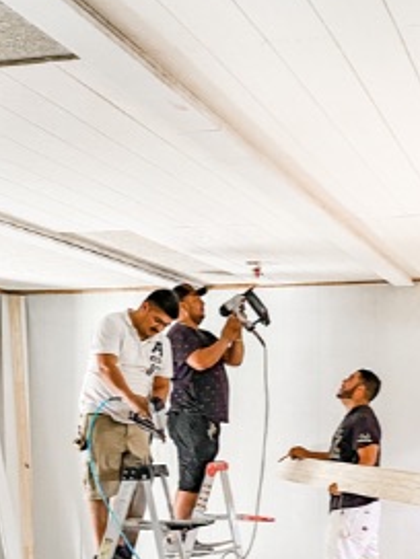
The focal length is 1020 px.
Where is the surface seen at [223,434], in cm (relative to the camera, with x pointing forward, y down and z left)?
(705, 108, -9)

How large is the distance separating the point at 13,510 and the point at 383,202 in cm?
377

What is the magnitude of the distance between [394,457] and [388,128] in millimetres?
3705

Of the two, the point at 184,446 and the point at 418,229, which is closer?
the point at 418,229

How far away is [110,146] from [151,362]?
1.92 meters

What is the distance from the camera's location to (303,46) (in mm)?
2680

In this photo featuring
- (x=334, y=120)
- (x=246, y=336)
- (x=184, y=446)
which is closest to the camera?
(x=334, y=120)

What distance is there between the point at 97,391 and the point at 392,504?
7.94 feet

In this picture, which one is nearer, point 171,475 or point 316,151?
point 316,151

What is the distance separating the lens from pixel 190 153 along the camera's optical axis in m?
3.66

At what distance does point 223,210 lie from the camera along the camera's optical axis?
4.65 meters

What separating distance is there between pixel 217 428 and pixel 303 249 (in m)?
1.22

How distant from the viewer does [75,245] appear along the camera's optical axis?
552 cm

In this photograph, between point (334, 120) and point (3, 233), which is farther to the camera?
point (3, 233)

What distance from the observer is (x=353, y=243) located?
508cm

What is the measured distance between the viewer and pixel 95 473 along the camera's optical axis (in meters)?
5.15

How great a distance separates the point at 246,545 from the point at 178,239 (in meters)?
2.51

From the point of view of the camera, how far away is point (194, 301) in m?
5.78

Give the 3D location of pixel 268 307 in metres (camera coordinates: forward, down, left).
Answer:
(7.09, 0.19, -0.41)

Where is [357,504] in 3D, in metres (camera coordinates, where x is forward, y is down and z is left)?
(5.85, 1.32, -0.86)

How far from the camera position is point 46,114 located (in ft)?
10.8

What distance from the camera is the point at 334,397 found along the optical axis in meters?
6.81

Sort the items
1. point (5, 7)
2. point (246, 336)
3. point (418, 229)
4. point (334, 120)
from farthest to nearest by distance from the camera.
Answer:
1. point (246, 336)
2. point (418, 229)
3. point (334, 120)
4. point (5, 7)
